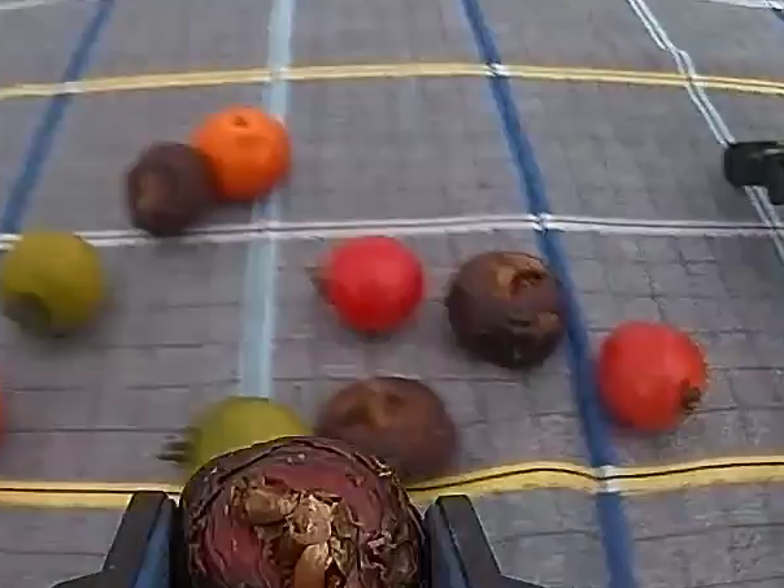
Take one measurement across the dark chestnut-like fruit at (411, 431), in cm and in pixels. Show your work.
True span ≈ 3.6 cm
Endpoints: (337, 390), (453, 454)
Span in pixels = √((453 − 337)² + (454 − 390)²) = 132 px
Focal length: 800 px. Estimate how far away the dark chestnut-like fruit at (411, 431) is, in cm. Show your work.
Distance from the camera = focal length × true span / span in pixels = 800 × 3.6 / 132 = 21.8 cm
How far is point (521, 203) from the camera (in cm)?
29.4
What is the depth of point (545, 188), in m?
0.299
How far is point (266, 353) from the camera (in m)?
0.251
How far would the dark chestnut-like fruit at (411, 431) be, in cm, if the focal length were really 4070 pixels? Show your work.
Distance from the camera = focal length × true span / span in pixels = 4070 × 3.6 / 132 = 111.0 cm
